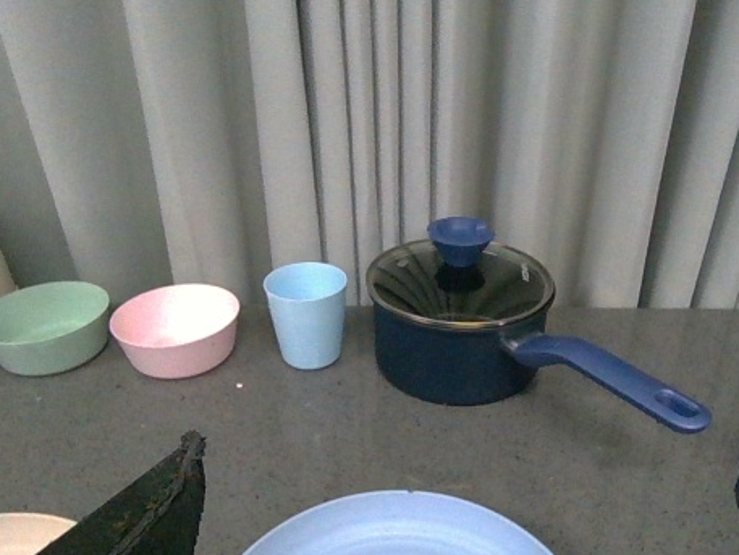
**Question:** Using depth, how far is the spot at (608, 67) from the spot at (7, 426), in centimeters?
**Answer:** around 64.4 centimeters

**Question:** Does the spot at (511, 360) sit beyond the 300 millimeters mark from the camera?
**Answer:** yes

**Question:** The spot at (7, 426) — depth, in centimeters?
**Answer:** around 55.7 centimeters

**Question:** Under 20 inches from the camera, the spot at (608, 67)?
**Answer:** no

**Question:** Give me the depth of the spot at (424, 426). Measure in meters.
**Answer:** around 0.545 meters

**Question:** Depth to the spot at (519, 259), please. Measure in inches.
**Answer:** around 25.1 inches

